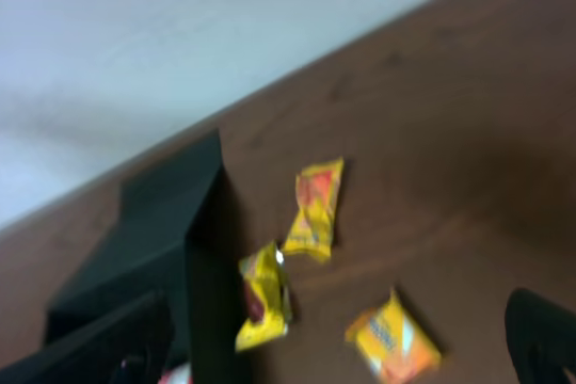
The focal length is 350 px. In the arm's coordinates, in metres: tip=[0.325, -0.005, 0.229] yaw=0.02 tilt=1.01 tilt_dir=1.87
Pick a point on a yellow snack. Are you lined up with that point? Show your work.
Yellow snack: pixel (401, 353)
Spot straight below the gripper: (449, 366)
Offset right in the picture ≈ -0.033 m
Offset up in the picture ≈ 0.009 m
Picture right, in the arm's axes = (cos(yaw), sin(yaw)) = (cos(0.02), sin(0.02)) = (1.000, 0.020)
Picture up, in the arm's axes = (-sin(yaw), cos(yaw)) = (-0.020, 1.000)
Move = offset right · picture right + offset up · picture up = -0.033 · (1.000, 0.020) + 0.009 · (-0.020, 1.000) = (-0.033, 0.008) m
Target = tip + move = (0.325, -0.005) + (-0.033, 0.008) = (0.292, 0.003) m
Length of the move = √((-0.033)² + 0.008²) = 0.034 m
Lined up (within 0.02 m)? 0.034 ≥ 0.02, so no
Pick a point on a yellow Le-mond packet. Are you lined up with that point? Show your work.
Yellow Le-mond packet: pixel (318, 180)
Spot straight below the gripper: (449, 366)
Offset right in the picture ≈ -0.105 m
Offset up in the picture ≈ 0.183 m
Picture right, in the arm's axes = (cos(yaw), sin(yaw)) = (cos(0.02), sin(0.02)) = (1.000, 0.020)
Picture up, in the arm's axes = (-sin(yaw), cos(yaw)) = (-0.020, 1.000)
Move = offset right · picture right + offset up · picture up = -0.105 · (1.000, 0.020) + 0.183 · (-0.020, 1.000) = (-0.109, 0.181) m
Target = tip + move = (0.325, -0.005) + (-0.109, 0.181) = (0.216, 0.176) m
Length of the move = √((-0.109)² + 0.181²) = 0.211 m
Lined up (within 0.02 m)? 0.211 ≥ 0.02, so no
